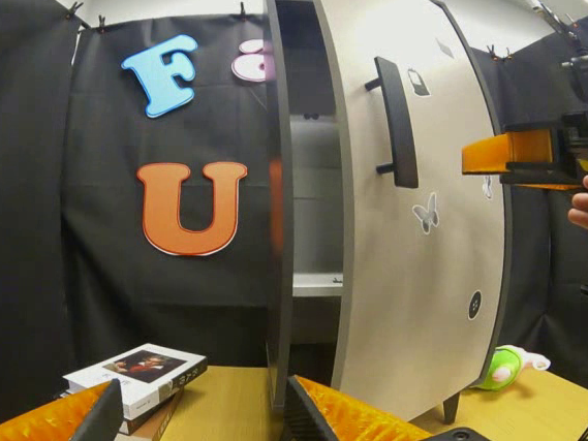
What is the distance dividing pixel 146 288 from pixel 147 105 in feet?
2.109

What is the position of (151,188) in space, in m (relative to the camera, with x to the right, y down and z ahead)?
(-0.391, -0.106, 0.851)

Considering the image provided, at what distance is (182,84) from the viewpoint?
3.113 ft

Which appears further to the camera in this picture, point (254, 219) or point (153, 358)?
point (254, 219)

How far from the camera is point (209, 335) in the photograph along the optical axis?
815 mm

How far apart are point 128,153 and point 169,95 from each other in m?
0.259

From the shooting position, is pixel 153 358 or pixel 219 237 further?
pixel 219 237

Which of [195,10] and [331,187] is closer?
[331,187]

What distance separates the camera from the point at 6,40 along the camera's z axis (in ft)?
1.679

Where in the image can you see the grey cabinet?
[287,201]

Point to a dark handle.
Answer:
(398, 123)

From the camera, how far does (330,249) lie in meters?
0.721

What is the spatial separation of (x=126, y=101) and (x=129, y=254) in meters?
0.560

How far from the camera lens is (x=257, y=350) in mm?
820

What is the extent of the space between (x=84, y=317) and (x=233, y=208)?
56.4cm

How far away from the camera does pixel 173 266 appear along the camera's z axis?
825 millimetres

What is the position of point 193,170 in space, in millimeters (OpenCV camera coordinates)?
(-275, -160, 882)

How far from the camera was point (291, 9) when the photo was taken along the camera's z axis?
51.3cm

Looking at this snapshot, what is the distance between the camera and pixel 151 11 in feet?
3.428
